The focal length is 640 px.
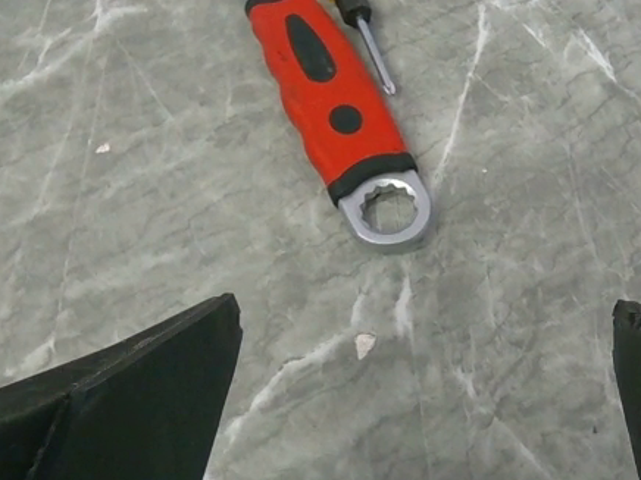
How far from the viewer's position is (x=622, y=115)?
244mm

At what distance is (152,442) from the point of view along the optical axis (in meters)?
0.114

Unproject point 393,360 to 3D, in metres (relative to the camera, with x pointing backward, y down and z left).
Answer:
(-0.211, 0.040, -0.024)

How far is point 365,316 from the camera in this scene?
0.220 metres

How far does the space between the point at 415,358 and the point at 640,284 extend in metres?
0.084

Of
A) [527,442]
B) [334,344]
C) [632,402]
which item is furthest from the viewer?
[334,344]

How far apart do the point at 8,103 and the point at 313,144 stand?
0.135m

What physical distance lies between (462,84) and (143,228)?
13.8 centimetres

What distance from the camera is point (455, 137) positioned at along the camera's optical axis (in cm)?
25.0

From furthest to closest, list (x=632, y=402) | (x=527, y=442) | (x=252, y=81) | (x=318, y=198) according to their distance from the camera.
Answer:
(x=252, y=81)
(x=318, y=198)
(x=527, y=442)
(x=632, y=402)

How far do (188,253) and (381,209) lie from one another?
0.233 feet

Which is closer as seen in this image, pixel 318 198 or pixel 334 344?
pixel 334 344

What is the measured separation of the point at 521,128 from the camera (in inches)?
9.74

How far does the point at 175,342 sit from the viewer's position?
0.123 metres

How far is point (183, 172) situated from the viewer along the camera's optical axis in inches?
10.27

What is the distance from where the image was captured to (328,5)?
0.961 ft

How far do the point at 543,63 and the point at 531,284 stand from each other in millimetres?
105

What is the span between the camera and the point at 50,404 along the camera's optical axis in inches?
3.66

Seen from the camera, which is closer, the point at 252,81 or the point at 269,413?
the point at 269,413

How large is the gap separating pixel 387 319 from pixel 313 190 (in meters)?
0.060

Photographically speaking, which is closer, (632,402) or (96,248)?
(632,402)

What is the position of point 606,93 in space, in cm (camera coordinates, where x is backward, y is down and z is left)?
(-25.0, -6.2, -11.9)

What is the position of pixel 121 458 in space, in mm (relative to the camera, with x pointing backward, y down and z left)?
(-105, 33, 30)
